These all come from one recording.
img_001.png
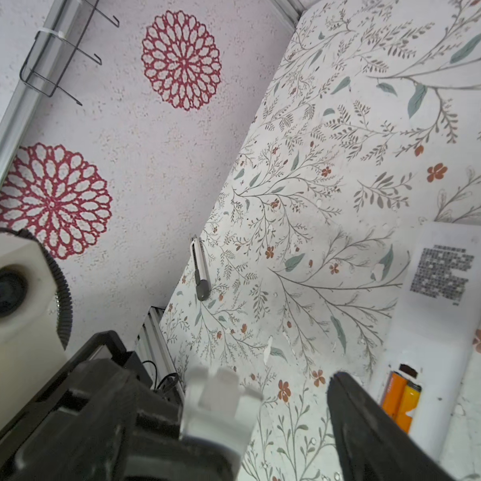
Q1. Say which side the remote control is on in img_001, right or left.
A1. Right

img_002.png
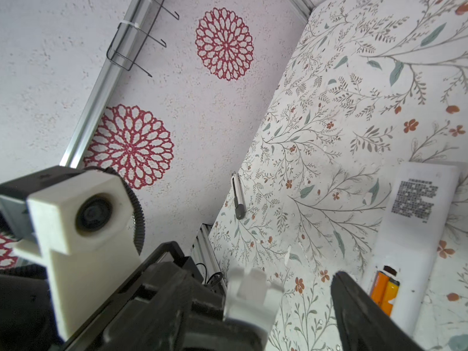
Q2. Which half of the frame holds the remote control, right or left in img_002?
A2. Right

